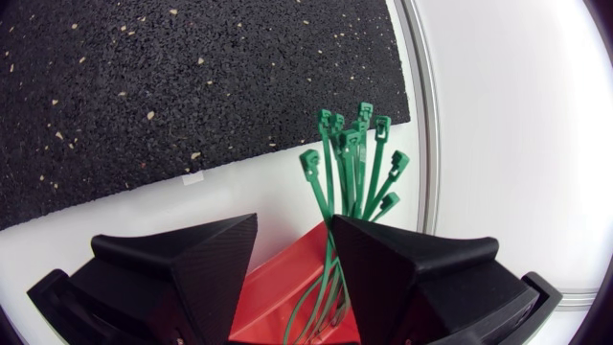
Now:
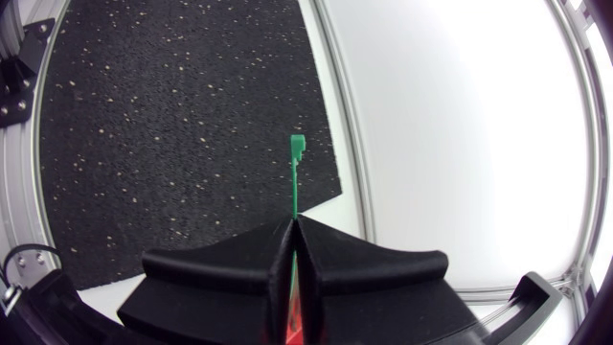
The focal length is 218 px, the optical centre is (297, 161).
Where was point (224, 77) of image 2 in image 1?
out of view
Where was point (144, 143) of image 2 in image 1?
out of view
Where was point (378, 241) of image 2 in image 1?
[439, 207]
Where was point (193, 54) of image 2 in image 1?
out of view
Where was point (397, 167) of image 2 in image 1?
[479, 99]
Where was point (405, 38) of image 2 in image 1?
out of view
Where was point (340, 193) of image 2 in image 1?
[408, 119]
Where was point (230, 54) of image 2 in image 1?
out of view
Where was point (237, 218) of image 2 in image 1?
[203, 113]
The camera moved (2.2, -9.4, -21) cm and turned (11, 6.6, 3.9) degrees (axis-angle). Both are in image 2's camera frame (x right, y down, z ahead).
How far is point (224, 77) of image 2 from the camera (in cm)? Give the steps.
Match in image 1: out of view, so can't triangulate
Estimated depth ~ 34.1 cm
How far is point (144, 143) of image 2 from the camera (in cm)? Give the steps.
Match in image 1: out of view, so can't triangulate
Estimated depth ~ 23.9 cm
